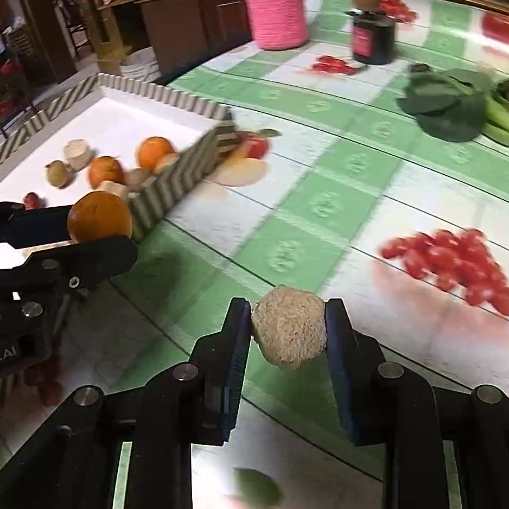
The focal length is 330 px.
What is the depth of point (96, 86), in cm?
33.1
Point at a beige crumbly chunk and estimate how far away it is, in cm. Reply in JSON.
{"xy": [286, 317], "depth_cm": 10.9}
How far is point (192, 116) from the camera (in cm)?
27.8
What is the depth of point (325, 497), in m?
0.109
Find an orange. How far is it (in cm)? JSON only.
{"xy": [153, 148], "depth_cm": 23.9}
